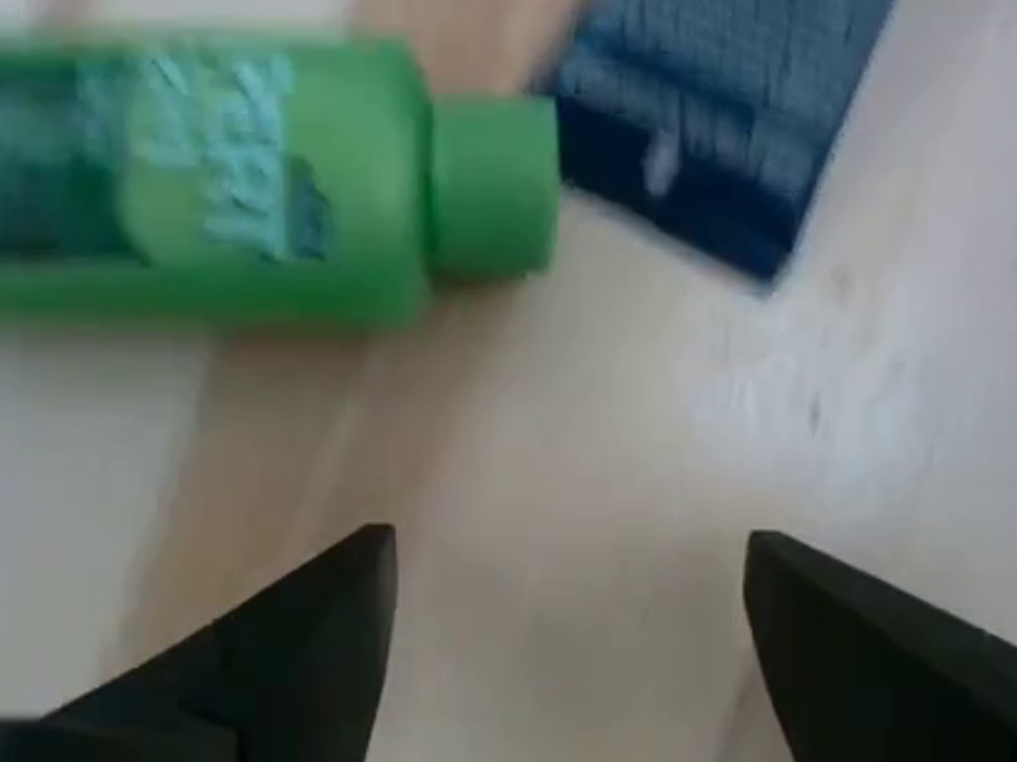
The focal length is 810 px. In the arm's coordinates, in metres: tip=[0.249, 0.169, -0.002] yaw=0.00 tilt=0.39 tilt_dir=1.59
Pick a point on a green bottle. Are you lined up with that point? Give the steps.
Green bottle: at (211, 176)
Spot straight below the gripper: (566, 550)
Error right in the image ~ -0.045 m
Error up in the image ~ 0.048 m
Image right, in the arm's axes = (cos(yaw), sin(yaw)) = (cos(0.00), sin(0.00)) = (1.000, 0.000)
Image up, in the arm's axes = (-sin(yaw), cos(yaw)) = (0.000, 1.000)
Move = error right * image right + error up * image up = -0.045 * (1.000, 0.000) + 0.048 * (0.000, 1.000) = (-0.045, 0.048) m
Target = tip + move = (0.249, 0.169) + (-0.045, 0.048) = (0.204, 0.217) m
Distance to move = sqrt((-0.045)**2 + 0.048**2) = 0.066 m
Lined up (within 0.02 m)? 0.066 >= 0.02, so no
